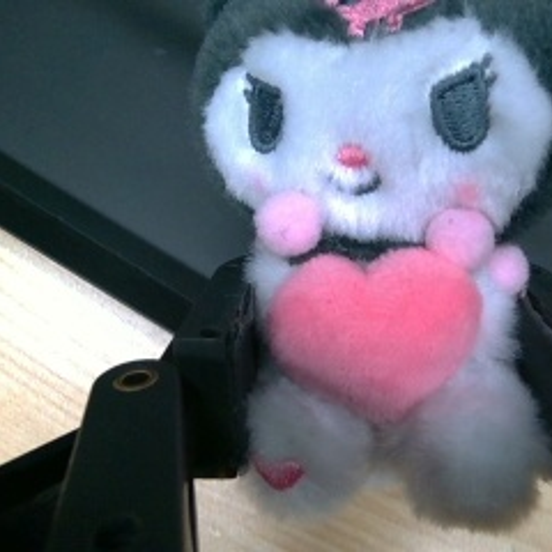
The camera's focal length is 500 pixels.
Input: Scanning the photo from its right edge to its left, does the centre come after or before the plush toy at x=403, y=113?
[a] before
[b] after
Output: b
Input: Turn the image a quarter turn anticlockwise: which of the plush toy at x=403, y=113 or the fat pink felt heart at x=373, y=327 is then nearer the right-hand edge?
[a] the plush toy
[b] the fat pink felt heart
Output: b
